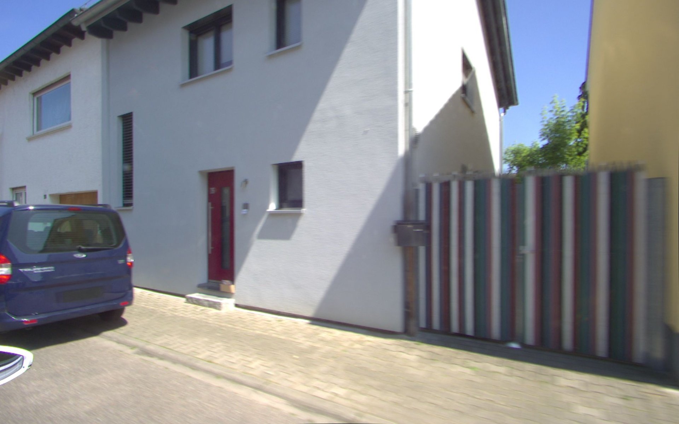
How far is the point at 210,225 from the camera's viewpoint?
662 cm

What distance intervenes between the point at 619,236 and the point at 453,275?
173 cm

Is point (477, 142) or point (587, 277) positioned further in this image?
point (477, 142)

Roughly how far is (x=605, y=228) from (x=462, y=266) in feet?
4.95

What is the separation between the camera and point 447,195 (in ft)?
14.6

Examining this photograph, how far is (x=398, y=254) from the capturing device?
14.8 feet

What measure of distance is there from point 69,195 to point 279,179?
26.7 ft

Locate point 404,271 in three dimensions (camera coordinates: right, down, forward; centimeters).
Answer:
(85, 67, 454)

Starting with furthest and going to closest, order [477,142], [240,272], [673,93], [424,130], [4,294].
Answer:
[477,142]
[240,272]
[424,130]
[4,294]
[673,93]

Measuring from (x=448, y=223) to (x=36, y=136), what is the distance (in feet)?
41.6

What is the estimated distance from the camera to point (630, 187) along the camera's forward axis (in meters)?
3.49

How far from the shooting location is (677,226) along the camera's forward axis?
329cm

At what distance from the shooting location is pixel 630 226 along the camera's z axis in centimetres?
352

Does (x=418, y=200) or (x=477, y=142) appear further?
(x=477, y=142)

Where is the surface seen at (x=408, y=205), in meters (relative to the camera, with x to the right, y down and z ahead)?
(0.88, -0.16, 4.47)

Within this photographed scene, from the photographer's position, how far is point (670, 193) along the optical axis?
3356 mm

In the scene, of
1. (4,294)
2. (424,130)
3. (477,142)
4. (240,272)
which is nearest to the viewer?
(4,294)

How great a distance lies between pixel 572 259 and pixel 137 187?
816 cm

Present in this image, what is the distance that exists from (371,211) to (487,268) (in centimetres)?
159

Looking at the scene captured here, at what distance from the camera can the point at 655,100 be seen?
13.0ft

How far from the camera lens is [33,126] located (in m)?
10.8

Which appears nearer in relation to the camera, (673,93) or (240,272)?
(673,93)

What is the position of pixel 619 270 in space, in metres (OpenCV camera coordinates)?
(2.84, 0.50, 3.54)
